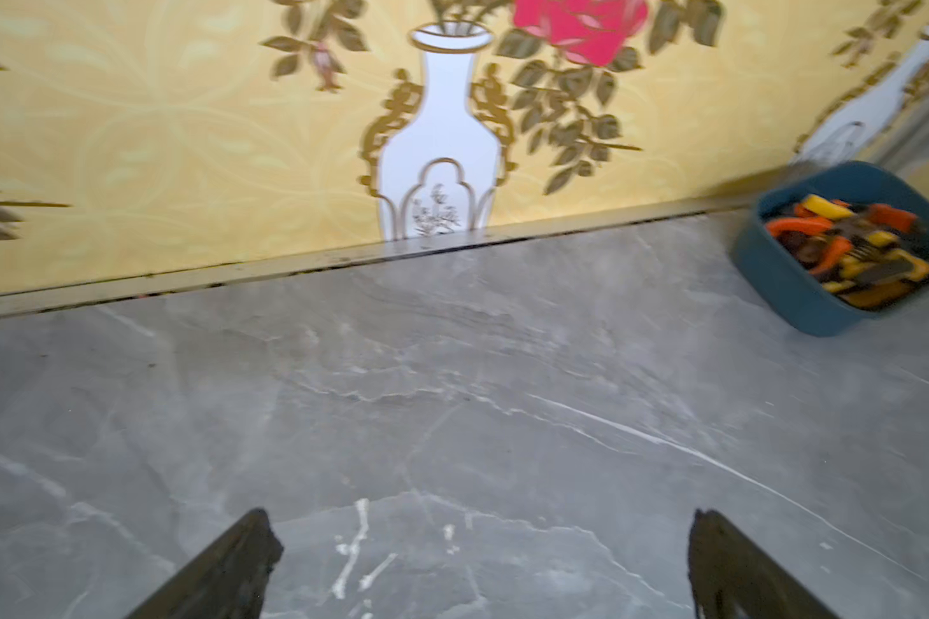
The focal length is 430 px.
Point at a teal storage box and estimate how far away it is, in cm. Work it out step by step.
Location: (810, 308)
Endpoints: (812, 176), (887, 316)
Span in pixels = √((887 − 812)² + (316 − 176)²) = 159 px
Actual span ≈ 17.2 cm
Depth = focal length × actual span ÷ span in pixels = 430 × 17.2 ÷ 159 = 46.5 cm
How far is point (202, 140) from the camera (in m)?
0.341
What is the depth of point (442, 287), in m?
0.444
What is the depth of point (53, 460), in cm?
32.3
